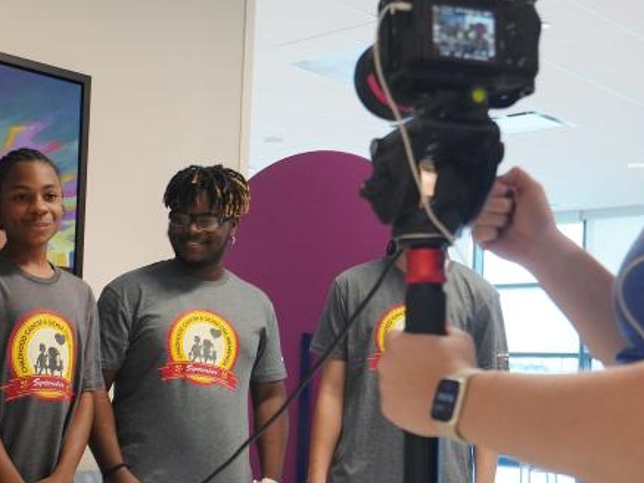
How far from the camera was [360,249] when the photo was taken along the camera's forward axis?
3599 mm

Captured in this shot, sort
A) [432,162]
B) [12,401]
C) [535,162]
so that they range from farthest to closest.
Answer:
[535,162]
[12,401]
[432,162]

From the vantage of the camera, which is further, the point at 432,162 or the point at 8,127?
the point at 8,127

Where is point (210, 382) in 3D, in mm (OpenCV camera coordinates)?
(-288, 362, 2588)

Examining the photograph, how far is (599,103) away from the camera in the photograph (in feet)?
21.2

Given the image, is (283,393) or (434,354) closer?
(434,354)

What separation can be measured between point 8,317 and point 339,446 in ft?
3.27

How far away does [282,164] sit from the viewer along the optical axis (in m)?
3.71

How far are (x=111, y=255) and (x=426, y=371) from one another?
294 cm

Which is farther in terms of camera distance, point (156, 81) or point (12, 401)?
point (156, 81)

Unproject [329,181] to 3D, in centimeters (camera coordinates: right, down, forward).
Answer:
(2, -21, 364)

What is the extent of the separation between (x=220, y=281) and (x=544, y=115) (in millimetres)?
4441

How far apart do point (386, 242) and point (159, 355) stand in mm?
1242

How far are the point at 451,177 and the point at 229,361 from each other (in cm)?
186

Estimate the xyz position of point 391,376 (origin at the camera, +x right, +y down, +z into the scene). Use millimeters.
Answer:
(53, 104, 780)

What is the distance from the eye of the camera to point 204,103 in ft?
13.1

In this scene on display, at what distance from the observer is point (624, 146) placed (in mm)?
7585

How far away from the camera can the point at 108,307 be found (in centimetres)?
266

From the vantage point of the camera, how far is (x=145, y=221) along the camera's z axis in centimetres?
370

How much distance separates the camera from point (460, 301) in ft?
9.30

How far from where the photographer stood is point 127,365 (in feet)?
8.59

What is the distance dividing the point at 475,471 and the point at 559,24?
2837 millimetres

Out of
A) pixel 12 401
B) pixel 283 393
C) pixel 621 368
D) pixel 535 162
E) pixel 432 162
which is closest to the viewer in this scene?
pixel 621 368
